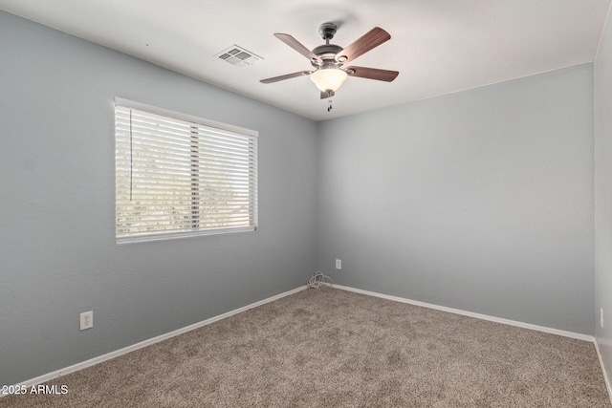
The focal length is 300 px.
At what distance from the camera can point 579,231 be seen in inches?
104

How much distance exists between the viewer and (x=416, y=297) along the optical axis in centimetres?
358

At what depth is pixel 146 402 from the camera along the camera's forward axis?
180 centimetres

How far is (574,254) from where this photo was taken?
2670 millimetres

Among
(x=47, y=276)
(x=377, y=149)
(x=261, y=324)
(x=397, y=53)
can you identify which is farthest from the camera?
(x=377, y=149)

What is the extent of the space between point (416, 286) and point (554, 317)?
1.27 m

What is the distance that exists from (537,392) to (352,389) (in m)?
1.17

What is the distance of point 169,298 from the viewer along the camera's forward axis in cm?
271

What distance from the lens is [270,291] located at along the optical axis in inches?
146

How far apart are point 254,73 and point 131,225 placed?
1.72 meters

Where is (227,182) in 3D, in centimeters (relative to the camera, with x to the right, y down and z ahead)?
(-86, -24, 325)

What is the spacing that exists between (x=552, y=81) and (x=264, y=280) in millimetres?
3559

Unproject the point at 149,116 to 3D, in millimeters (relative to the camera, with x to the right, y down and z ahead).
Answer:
(-1351, -760, 2582)

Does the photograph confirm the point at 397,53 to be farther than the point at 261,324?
No

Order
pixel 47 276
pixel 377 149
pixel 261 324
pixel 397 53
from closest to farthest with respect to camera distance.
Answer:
pixel 47 276, pixel 397 53, pixel 261 324, pixel 377 149

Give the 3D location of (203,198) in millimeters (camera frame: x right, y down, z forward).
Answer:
(-1041, -58, 3027)

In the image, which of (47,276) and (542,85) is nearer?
(47,276)

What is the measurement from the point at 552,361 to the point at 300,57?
10.1 ft

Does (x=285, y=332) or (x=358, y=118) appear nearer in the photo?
(x=285, y=332)

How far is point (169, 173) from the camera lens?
2.72 meters

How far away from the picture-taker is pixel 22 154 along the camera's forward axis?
195 centimetres

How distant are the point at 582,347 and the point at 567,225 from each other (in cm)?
102

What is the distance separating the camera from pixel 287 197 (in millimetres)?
3969
